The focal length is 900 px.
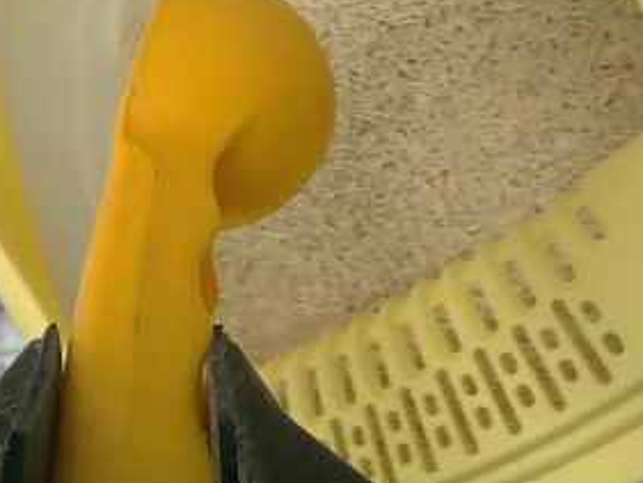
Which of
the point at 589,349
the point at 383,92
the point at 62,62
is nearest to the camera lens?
the point at 589,349

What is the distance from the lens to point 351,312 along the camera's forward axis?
1.215 ft

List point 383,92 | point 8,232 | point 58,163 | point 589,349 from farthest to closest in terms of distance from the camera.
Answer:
point 58,163 > point 383,92 > point 8,232 > point 589,349

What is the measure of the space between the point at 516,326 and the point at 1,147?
228 mm

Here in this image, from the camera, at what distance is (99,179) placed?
1.373ft

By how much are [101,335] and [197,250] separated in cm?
2.6

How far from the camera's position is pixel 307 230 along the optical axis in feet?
1.25

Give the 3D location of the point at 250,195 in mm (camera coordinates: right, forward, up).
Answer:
(-15, 191, 10)

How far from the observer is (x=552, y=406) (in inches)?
9.56

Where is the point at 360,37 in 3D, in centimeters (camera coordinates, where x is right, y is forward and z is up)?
(1.4, 36.6, 8.1)

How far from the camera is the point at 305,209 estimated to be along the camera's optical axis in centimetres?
38.0

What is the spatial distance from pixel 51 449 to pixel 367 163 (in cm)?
26.6

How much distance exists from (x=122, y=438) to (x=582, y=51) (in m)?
0.26

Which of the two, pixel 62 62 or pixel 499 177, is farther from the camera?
pixel 62 62

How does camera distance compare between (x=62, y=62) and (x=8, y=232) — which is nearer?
(x=8, y=232)

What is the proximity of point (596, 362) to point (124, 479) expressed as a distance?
0.16 metres

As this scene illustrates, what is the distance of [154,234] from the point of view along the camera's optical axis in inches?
5.85

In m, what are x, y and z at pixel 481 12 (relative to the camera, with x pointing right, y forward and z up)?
(0.059, 0.353, 0.086)

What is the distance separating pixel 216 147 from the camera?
17.4cm

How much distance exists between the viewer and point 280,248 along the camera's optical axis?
386mm

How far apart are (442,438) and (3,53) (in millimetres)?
270

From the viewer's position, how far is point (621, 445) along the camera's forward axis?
0.24 metres

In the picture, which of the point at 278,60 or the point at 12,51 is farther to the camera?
the point at 12,51
